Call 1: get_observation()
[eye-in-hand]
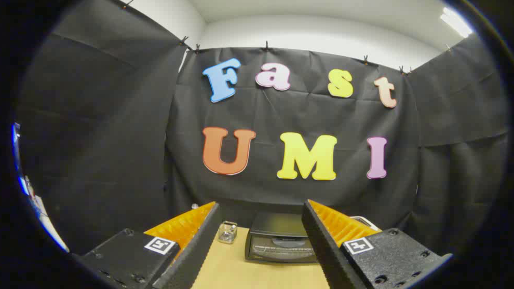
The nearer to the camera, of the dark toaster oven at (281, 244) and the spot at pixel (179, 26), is the dark toaster oven at (281, 244).
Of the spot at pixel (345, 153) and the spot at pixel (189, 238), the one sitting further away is the spot at pixel (345, 153).
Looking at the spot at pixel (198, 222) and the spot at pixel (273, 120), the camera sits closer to the spot at pixel (198, 222).
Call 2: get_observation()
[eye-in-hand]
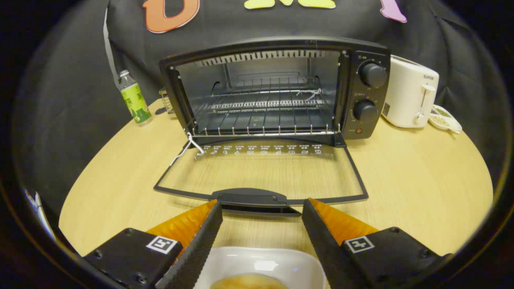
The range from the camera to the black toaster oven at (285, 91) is 36.8cm.
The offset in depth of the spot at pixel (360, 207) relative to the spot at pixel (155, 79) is -41.8cm.
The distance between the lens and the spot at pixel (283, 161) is 25.6cm.
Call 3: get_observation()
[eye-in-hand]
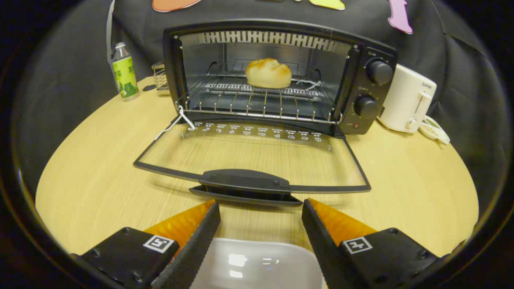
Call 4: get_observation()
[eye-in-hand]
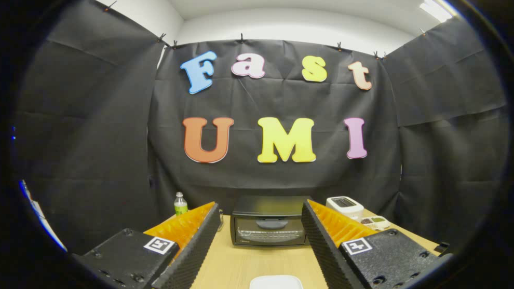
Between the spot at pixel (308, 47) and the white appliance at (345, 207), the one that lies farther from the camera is the spot at pixel (308, 47).
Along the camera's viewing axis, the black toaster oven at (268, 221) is 52.5cm out.
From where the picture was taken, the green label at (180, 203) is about 62.8cm away.
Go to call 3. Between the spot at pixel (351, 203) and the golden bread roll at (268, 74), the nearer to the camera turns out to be the spot at pixel (351, 203).
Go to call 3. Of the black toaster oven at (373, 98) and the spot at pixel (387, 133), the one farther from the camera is the spot at pixel (387, 133).
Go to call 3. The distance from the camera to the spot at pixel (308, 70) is 36.4cm.
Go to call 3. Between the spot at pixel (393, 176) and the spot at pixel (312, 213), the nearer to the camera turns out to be the spot at pixel (312, 213).
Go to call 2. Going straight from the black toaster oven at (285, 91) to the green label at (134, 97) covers 41.8cm.
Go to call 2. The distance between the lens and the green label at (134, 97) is 36.2cm.
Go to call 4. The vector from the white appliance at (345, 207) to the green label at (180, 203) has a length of 72.1cm.
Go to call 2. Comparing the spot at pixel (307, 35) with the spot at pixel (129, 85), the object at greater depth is the spot at pixel (307, 35).
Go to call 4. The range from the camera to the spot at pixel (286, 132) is 100.0cm.
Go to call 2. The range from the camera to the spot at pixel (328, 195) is 19.4cm.
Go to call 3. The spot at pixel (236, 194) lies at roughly 14.6cm from the camera.
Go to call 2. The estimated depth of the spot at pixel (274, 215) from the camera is 15.1cm.
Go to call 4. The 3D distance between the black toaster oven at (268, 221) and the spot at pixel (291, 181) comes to 45.3cm.
